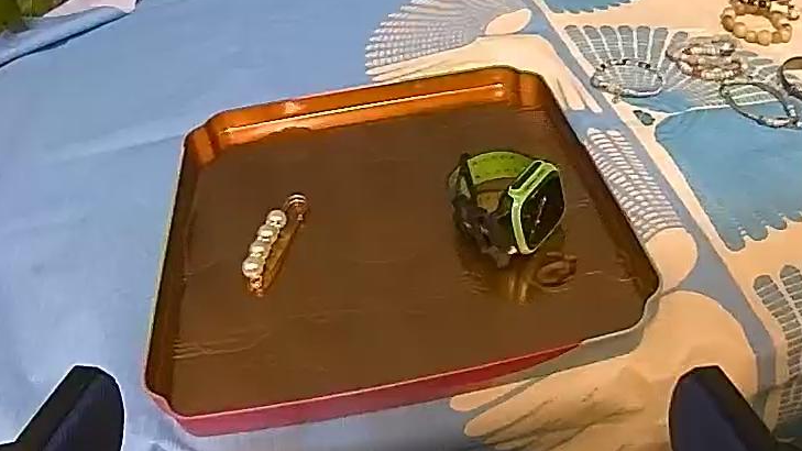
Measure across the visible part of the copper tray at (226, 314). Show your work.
Physical span ≈ 25.5 cm
Edges: (160, 284), (618, 206)
Span in the image = sqrt((618 - 160)^2 + (284 - 206)^2) = 465 px
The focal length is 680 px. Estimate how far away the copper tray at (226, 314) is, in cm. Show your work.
Distance from the camera = focal length * physical span / span in the image = 680 * 25.5 / 465 = 37.3 cm
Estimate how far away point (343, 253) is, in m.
0.373
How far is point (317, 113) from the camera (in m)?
0.482
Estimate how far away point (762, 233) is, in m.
0.333
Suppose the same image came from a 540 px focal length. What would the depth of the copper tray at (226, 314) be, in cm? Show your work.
Distance from the camera = focal length * physical span / span in the image = 540 * 25.5 / 465 = 29.6 cm
